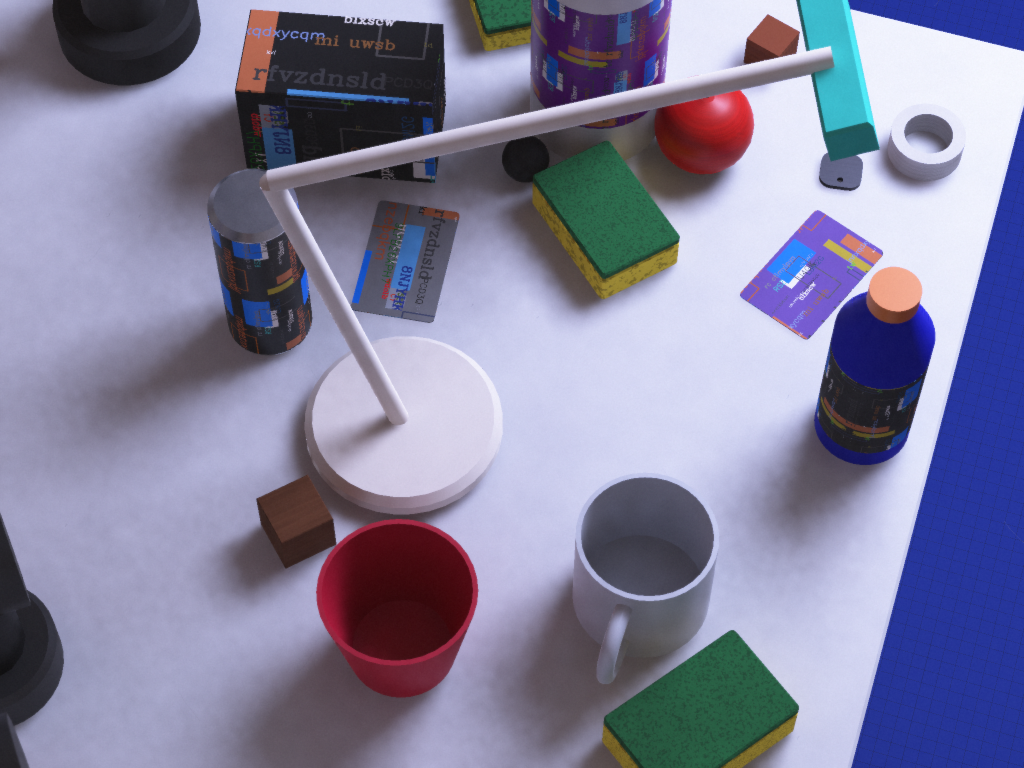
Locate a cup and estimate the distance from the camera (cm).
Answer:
[398,604], 144.9 cm

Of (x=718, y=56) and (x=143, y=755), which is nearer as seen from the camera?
(x=143, y=755)

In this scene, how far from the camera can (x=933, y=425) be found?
4.973ft

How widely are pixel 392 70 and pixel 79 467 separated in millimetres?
316

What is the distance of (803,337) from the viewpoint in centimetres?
154.7

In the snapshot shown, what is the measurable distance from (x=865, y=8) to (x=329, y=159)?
138.6cm

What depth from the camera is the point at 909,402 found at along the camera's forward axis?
144.8 cm

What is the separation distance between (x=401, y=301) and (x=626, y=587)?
9.64 inches

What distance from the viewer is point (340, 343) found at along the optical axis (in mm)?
1545

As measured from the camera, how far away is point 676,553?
4.810 feet

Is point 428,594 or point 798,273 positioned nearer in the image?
point 428,594

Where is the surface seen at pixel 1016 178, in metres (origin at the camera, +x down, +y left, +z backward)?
(-0.204, -0.500, -2.435)

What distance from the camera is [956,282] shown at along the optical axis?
1.569 metres

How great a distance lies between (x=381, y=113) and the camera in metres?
1.547

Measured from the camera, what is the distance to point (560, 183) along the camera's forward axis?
1.571 m

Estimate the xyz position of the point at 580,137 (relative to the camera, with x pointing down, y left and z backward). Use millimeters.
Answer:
(-160, -44, -1592)

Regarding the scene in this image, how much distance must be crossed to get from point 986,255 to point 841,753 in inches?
42.28

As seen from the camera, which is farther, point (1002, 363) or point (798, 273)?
point (1002, 363)
